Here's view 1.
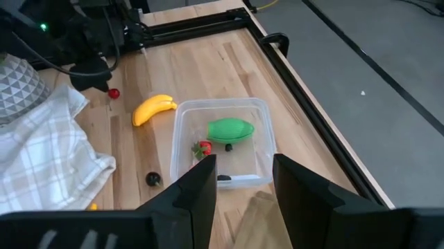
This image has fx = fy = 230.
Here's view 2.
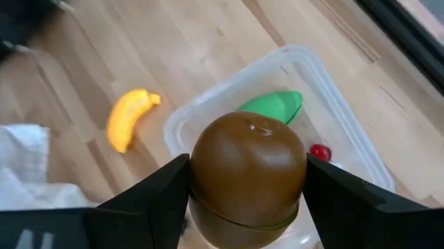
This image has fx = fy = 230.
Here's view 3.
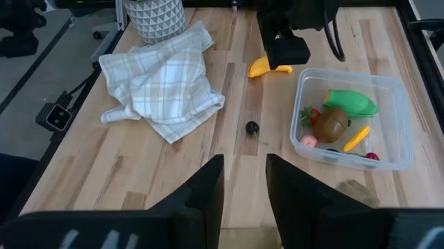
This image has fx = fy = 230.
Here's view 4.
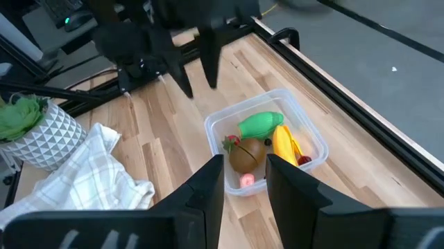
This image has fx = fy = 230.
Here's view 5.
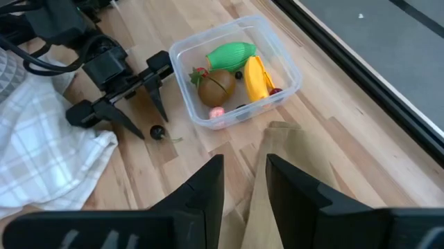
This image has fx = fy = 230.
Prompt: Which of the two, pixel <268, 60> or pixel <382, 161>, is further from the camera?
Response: Pixel <268, 60>.

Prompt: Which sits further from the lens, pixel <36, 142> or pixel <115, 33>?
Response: Pixel <115, 33>.

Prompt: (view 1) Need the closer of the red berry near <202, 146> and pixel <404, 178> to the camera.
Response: The red berry near <202, 146>.

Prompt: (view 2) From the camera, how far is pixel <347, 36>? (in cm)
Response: 25.2 centimeters.

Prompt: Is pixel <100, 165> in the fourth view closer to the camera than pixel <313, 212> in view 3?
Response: No.

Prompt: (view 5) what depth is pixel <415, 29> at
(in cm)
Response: 144.1 centimeters.

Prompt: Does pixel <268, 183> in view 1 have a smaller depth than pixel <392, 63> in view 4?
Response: Yes.

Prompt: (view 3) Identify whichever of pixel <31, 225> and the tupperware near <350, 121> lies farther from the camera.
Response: The tupperware near <350, 121>.

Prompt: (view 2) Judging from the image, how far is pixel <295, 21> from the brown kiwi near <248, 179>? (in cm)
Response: 24.5 centimeters.

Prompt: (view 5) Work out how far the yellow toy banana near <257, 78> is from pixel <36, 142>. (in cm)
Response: 35.8 centimeters.

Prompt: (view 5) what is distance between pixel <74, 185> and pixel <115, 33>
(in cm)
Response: 33.9 centimeters.

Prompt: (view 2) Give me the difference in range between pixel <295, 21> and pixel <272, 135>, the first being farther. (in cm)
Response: 17.8 centimeters.

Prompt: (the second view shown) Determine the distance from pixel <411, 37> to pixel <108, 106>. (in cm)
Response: 38.4 centimeters.

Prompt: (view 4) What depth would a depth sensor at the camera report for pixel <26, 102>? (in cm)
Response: 44.8 centimeters.

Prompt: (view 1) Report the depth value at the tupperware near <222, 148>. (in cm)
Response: 44.1 centimeters.

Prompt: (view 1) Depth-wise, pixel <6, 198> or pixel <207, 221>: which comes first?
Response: Pixel <207, 221>.

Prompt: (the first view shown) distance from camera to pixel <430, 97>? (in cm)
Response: 164.0 centimeters.

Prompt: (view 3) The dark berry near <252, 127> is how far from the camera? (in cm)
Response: 42.0 centimeters.

